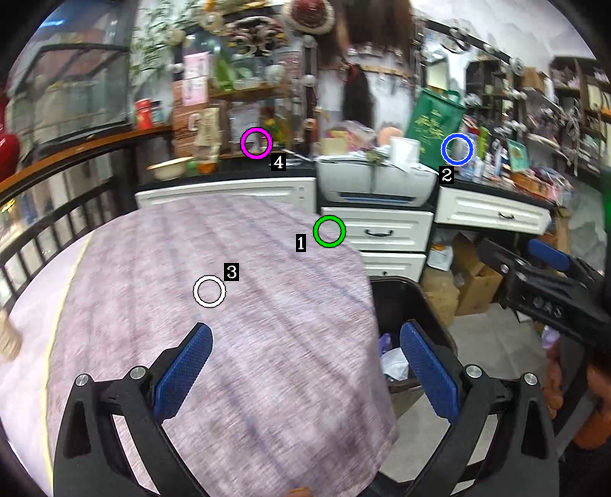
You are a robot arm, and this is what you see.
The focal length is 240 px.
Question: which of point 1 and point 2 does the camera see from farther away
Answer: point 2

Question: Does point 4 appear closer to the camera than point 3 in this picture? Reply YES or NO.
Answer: NO

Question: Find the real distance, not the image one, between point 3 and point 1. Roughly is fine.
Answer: 23 cm

